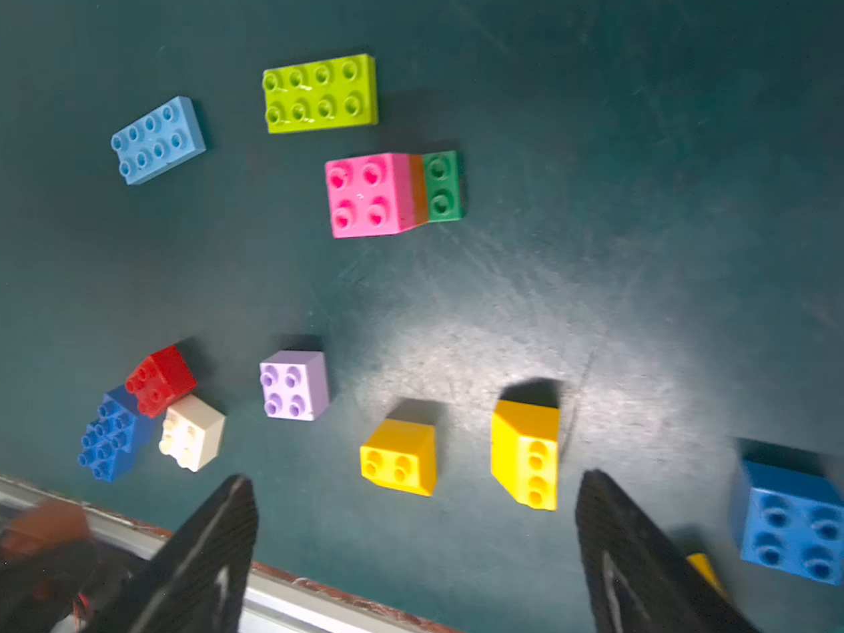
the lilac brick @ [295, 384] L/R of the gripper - Left.
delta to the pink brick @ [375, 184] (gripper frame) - Left: 13 millimetres; up: 27 millimetres; forward: 115 millimetres.
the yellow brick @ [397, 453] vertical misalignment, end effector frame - Down: 101 millimetres.
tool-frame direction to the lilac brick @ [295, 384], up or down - Down.
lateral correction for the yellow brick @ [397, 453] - Left: 4 millimetres.
